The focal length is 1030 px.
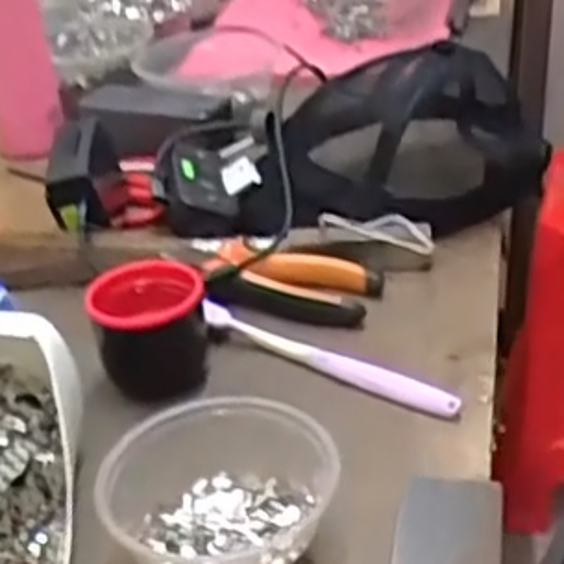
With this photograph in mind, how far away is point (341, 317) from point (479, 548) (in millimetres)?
202

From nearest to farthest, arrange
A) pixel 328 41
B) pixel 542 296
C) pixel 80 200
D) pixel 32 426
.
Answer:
1. pixel 32 426
2. pixel 80 200
3. pixel 328 41
4. pixel 542 296

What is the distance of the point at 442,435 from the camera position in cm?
54.3

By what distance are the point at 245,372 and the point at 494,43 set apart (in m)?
0.707

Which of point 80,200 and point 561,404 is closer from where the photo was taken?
point 80,200

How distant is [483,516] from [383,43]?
2.373 ft

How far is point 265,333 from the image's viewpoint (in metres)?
0.626

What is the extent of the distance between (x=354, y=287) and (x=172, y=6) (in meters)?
0.534

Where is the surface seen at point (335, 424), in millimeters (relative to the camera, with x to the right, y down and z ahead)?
(30, 79, 569)

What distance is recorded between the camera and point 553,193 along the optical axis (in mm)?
1340

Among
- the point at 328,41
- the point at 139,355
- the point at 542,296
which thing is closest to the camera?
the point at 139,355

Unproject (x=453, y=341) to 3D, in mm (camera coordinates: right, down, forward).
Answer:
(103, 36, 616)

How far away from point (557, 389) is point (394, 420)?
0.839 m

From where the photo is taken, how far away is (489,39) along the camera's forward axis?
1172 mm

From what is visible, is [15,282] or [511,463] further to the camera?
[511,463]

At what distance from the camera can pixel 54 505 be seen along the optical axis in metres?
0.487

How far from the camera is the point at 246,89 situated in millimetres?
966

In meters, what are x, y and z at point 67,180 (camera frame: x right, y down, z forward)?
(-0.147, -0.070, 0.714)

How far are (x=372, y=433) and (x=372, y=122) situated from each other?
0.297m

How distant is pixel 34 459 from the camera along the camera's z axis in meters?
0.489

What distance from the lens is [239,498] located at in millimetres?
501

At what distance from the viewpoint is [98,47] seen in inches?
40.10

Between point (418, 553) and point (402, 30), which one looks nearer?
point (418, 553)
